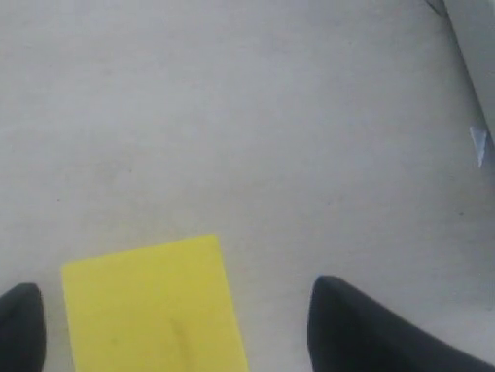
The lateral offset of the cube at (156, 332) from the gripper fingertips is 1.1 centimetres left.
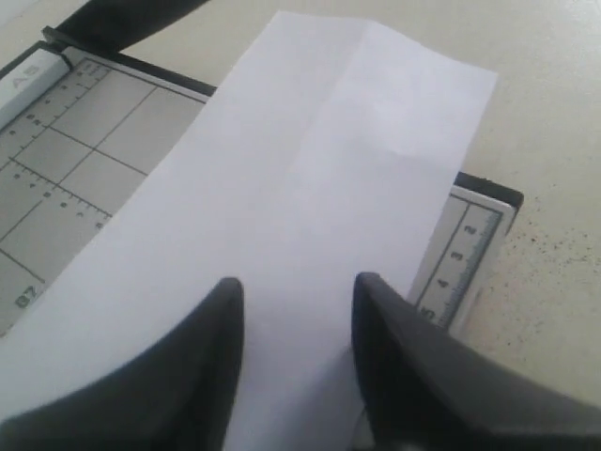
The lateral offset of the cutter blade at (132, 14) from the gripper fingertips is 6.8 centimetres left.
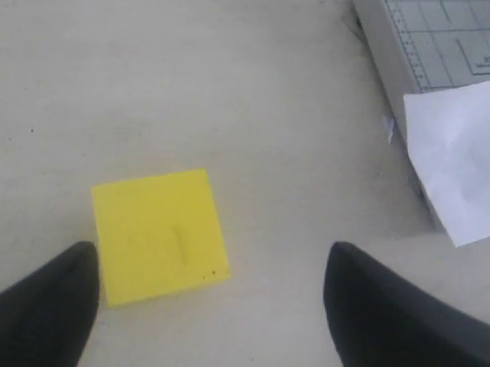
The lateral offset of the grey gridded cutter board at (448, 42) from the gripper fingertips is 17.3 centimetres right.
